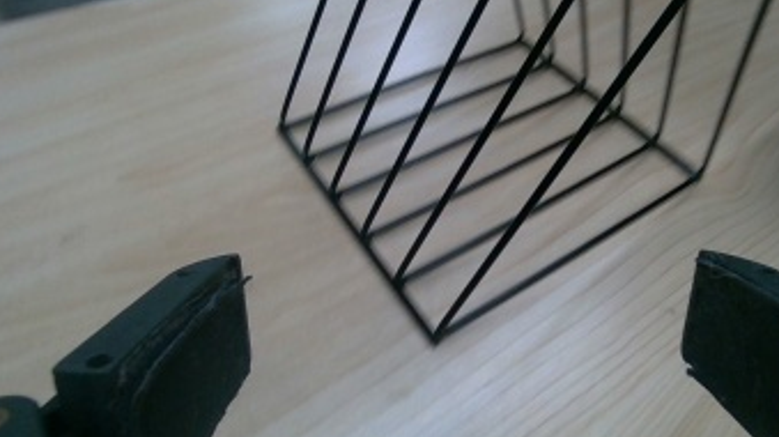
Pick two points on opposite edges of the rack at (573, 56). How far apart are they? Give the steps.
Physical size: about 24.8 cm
Edges: (297, 156), (711, 156)
Apparent size = 711 - 297 = 414 px
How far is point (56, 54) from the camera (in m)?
0.321
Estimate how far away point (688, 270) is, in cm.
25.2
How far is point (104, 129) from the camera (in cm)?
28.4
